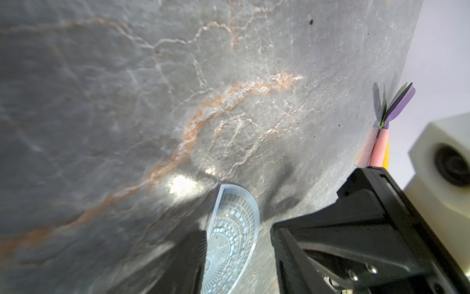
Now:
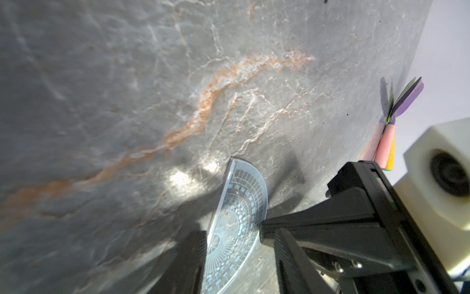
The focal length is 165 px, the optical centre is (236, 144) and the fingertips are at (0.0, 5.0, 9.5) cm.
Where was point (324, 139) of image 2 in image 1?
[316, 152]
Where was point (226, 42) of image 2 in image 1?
[209, 74]
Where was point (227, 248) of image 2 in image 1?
[218, 269]
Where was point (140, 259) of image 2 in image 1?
[128, 291]
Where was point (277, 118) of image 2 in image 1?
[266, 138]
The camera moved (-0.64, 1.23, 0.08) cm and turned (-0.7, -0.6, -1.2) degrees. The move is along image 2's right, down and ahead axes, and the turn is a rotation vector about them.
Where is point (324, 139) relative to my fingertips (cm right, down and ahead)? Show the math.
Match in image 1: (316, 152)
Lens distortion: small, but non-square pixels can throw off triangulation
Depth ≈ 17.7 cm
Right of the camera = (x - centre x) · depth / focal length = (324 - 236) · 17.7 / 165 = 9.4 cm
Down from the camera = (y - centre y) · depth / focal length = (139 - 144) · 17.7 / 165 = -0.5 cm
Offset = (right, down, depth) - fingertips = (9.4, -0.5, 17.7) - (0.0, 5.0, 9.5) = (9.4, -5.5, 8.2) cm
Is that point where the fingertips would close? no
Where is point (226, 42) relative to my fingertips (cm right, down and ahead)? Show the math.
Match in image 1: (209, 74)
Lens distortion: small
Without the rotation = (209, 74) rotated by (0.7, 0.6, 1.2) degrees = (212, 71)
Parallax in y = 71 - 42 = 29 px
Pixels from centre = 71 - 144 = -73 px
Depth = (focal length · move down - pixels from centre · move ahead) / parallax = (165 · 1.23 - (-73) · 0.08) / 29 = (202.95 - (-5.84)) / 29 = 208.79 / 29 = 7.2 cm
Right of the camera ≈ -0.4 cm
Down from the camera ≈ -4.2 cm
Offset = (right, down, depth) - fingertips = (-0.4, -4.2, 7.2) - (0.0, 5.0, 9.5) = (-0.4, -9.2, -2.3) cm
Is that point where the fingertips would close? no
